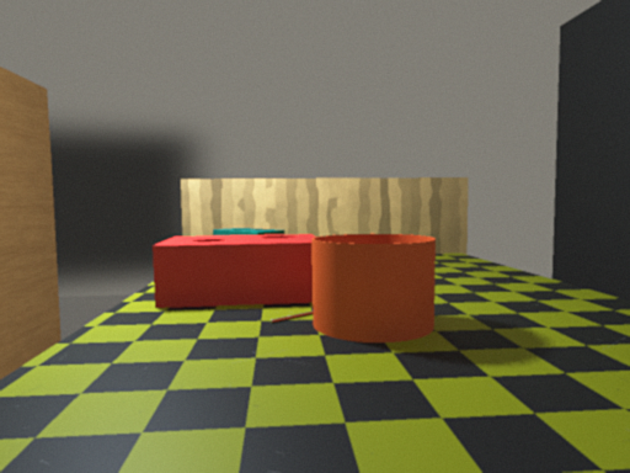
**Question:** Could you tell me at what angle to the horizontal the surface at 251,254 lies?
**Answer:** around 90 degrees

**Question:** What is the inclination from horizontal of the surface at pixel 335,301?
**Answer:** around 90 degrees

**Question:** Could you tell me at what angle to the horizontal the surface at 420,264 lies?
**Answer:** around 90 degrees

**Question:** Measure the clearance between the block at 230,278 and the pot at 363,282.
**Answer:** around 4.6 centimetres

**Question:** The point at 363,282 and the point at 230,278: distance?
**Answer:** around 18.6 centimetres

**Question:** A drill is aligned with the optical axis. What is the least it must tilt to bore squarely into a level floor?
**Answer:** around 85 degrees

